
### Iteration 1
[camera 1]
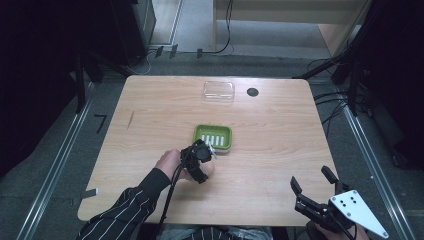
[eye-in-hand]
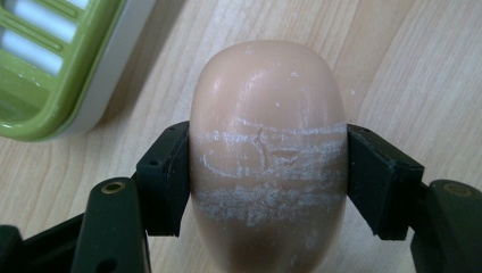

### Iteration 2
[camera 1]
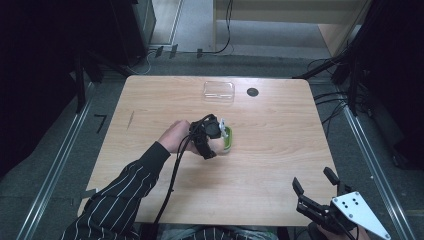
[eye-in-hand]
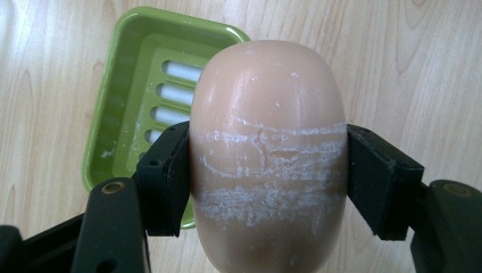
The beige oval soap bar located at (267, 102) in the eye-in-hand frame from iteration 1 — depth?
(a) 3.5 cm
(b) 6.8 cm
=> b
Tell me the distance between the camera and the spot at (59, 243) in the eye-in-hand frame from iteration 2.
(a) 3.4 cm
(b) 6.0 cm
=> b
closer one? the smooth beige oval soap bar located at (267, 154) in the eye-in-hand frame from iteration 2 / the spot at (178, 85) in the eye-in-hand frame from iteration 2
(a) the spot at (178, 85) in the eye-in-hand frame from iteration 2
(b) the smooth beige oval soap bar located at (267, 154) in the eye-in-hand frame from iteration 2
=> b
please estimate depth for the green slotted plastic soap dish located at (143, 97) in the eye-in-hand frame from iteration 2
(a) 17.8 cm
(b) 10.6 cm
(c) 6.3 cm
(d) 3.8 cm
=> a
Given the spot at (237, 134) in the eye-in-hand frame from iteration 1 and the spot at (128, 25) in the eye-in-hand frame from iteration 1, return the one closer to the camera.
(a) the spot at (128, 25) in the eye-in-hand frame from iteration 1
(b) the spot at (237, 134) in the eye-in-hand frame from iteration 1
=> b
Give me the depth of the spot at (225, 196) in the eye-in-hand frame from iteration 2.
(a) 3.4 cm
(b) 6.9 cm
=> b
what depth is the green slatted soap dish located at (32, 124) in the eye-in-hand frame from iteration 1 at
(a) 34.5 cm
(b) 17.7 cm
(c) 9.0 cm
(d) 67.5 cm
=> c
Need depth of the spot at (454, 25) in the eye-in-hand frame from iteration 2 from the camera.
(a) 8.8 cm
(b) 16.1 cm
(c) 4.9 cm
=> b
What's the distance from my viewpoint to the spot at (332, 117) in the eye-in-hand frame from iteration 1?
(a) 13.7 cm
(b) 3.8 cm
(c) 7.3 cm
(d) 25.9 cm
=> c
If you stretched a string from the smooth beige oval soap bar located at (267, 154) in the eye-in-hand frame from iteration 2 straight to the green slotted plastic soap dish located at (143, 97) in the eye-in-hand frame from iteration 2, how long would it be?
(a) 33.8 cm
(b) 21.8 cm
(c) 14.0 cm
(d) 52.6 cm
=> c
